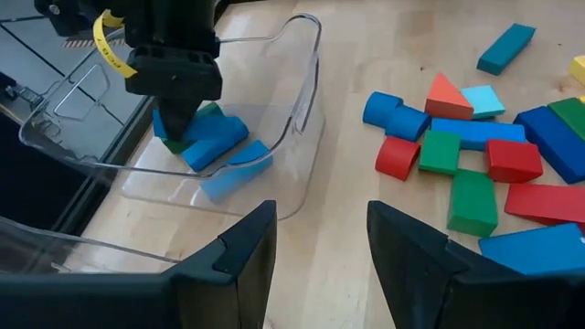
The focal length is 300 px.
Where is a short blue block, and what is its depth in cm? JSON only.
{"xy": [407, 122], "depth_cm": 27.6}
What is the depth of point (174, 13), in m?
0.20
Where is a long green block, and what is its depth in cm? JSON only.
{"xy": [472, 219], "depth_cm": 21.3}
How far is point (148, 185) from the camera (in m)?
0.33
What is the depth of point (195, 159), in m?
0.31
